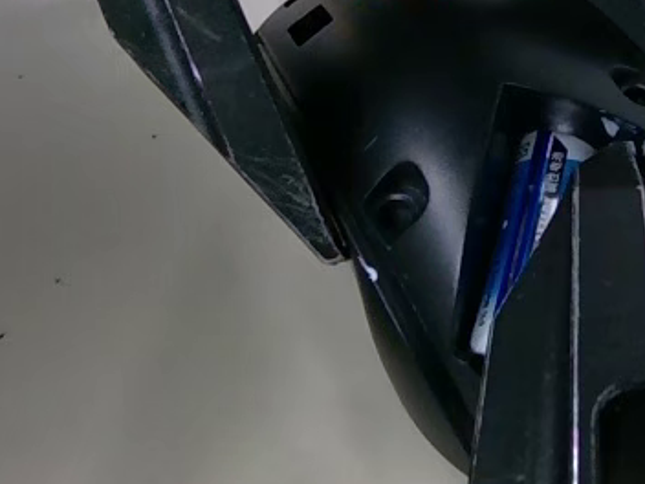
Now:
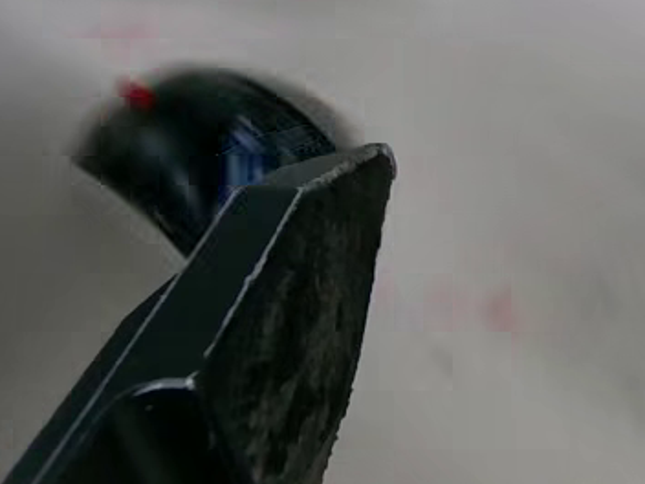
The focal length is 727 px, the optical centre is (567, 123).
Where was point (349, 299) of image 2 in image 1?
on the gripper
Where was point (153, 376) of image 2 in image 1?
on the gripper
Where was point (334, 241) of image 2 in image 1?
on the gripper
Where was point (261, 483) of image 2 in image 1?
on the gripper
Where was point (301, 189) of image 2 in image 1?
on the gripper
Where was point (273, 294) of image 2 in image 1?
on the gripper
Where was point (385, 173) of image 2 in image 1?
on the gripper
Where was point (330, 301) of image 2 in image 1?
on the gripper
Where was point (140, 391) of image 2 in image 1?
on the gripper
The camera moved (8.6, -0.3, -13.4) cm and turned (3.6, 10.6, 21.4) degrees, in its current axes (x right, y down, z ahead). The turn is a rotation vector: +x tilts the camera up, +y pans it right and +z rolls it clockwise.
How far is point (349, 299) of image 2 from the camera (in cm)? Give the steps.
In image 1: it moves with the camera, so can't triangulate
Estimated depth ≈ 8.1 cm
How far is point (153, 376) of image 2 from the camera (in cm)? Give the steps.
In image 1: it moves with the camera, so can't triangulate
Estimated depth ≈ 5.5 cm
